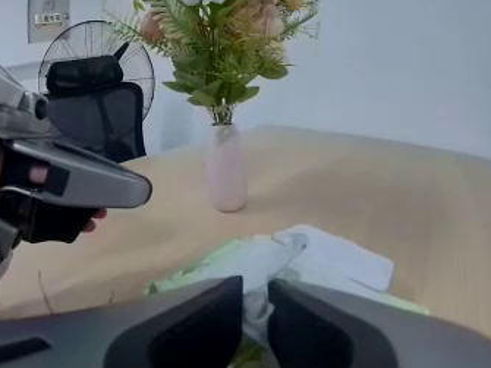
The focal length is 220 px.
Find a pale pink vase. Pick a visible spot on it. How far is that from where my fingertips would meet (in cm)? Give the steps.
Where the fingertips would meet: pixel (249, 277), depth: about 10.7 cm
Pale pink vase: pixel (227, 175), depth: about 29.4 cm
Ahead = object depth - fingertip depth = 29.4 - 10.7 = 18.7 cm
Right of the fingertips: about -4.0 cm
Down from the fingertips: about -5.0 cm
Straight-line distance = sqrt(ahead^2 + right^2 + down^2) = sqrt(18.7^2 + (-4.0)^2 + (-5.0)^2) = 19.8 cm
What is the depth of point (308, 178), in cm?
42.4
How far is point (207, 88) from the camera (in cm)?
22.8
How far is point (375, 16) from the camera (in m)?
0.617
